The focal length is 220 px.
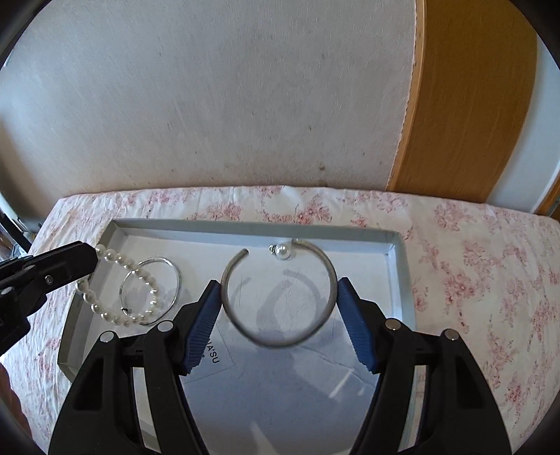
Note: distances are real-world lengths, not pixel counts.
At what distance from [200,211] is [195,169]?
7.0 centimetres

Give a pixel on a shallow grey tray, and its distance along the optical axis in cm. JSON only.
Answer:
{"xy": [397, 245], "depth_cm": 14.9}

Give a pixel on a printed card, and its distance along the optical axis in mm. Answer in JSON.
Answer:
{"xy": [214, 361], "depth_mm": 130}

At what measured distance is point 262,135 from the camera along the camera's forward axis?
0.211 metres

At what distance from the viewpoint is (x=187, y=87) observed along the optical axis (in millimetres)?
169

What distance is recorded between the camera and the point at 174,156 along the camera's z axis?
243mm

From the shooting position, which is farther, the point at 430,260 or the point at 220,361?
the point at 430,260

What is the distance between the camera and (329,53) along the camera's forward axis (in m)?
0.133

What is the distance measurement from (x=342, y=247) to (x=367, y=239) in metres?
0.022

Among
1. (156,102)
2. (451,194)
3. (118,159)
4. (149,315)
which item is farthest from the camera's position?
(118,159)

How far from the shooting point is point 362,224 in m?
0.194

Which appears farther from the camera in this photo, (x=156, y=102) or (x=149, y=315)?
(x=156, y=102)

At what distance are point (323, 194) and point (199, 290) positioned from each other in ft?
0.499

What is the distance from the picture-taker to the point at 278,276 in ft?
0.551

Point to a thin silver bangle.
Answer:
(175, 277)

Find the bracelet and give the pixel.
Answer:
(121, 261)

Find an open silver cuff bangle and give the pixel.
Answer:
(333,291)

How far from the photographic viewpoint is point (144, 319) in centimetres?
15.1

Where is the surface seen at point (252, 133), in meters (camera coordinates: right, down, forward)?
(-0.029, -0.098, 0.211)

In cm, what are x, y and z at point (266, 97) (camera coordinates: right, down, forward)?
(-1.2, -12.2, 17.7)

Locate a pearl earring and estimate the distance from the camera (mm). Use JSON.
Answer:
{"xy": [282, 250], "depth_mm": 174}

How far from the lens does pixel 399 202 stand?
0.663 ft

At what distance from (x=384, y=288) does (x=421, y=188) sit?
0.460 ft
